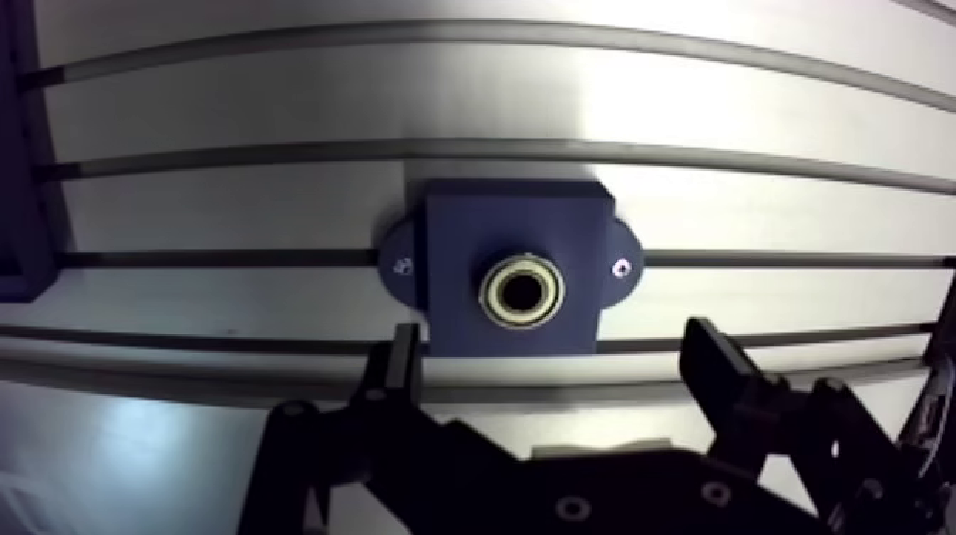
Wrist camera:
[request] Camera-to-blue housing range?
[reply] Approx. 21.3 cm.
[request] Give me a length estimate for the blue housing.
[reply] Approx. 11.8 cm.
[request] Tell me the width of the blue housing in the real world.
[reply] Approx. 7.7 cm.
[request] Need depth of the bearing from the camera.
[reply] Approx. 22.2 cm.
